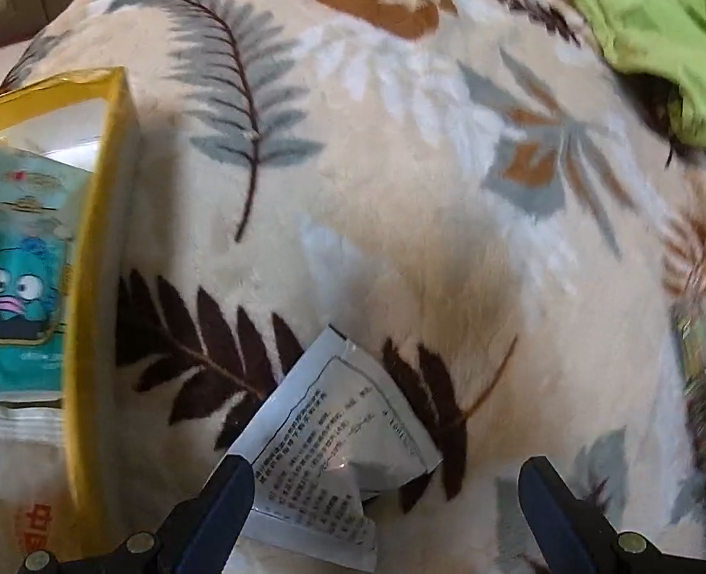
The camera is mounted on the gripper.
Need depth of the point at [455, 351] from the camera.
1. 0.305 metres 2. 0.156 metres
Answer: 2. 0.156 metres
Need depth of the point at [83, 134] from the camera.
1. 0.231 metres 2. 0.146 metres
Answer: 2. 0.146 metres
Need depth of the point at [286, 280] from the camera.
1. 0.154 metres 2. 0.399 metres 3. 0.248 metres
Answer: 1. 0.154 metres
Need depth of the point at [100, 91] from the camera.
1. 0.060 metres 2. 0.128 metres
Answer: 2. 0.128 metres
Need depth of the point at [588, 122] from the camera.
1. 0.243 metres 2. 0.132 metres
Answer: 1. 0.243 metres
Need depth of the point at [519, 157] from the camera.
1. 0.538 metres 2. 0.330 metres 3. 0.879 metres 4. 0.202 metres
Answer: 4. 0.202 metres
